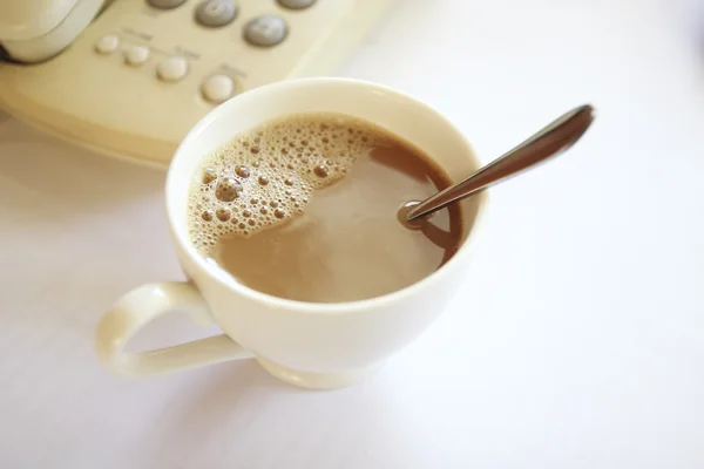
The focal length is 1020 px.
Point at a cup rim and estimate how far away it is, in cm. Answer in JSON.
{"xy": [289, 303], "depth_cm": 26.6}
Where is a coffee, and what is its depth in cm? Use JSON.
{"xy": [319, 210], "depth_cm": 32.3}
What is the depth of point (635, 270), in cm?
35.6
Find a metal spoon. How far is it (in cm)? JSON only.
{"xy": [507, 163], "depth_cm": 28.2}
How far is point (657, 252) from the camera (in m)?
0.362
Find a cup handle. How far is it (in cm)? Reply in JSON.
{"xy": [144, 314], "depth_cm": 27.4}
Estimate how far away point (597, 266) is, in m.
0.357
